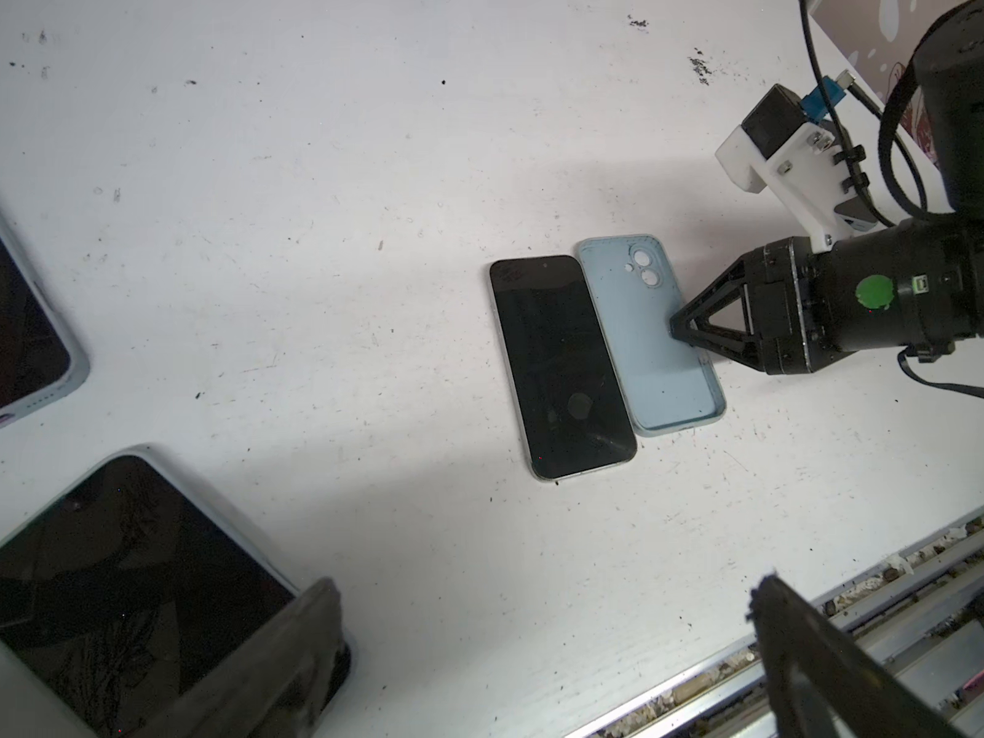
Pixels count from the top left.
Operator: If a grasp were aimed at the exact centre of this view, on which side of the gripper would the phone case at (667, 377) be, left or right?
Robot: right
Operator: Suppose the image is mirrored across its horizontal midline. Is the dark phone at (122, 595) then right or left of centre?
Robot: left
